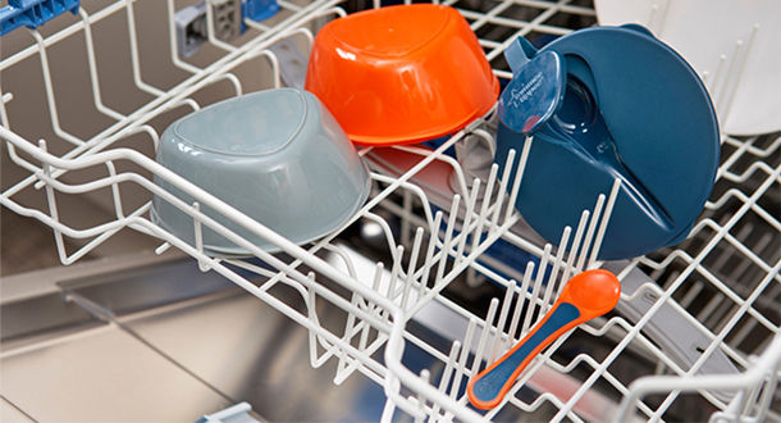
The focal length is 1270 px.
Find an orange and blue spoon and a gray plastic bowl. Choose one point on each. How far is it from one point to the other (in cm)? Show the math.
Orange and blue spoon: pixel (549, 328), depth: about 69.1 cm
Gray plastic bowl: pixel (264, 168), depth: about 71.7 cm
Gap across the image: about 18.0 cm
Depth gap = 71.7 - 69.1 = 2.6 cm
Distance = sqrt(gap across the image^2 + depth gap^2) = sqrt(18.0^2 + 2.6^2) = 18.2 cm
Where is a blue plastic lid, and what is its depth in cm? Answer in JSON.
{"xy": [616, 140], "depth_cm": 76.6}
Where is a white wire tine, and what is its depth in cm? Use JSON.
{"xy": [447, 240], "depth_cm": 72.4}
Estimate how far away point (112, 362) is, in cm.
91.2
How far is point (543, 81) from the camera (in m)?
0.75
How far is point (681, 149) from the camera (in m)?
0.75
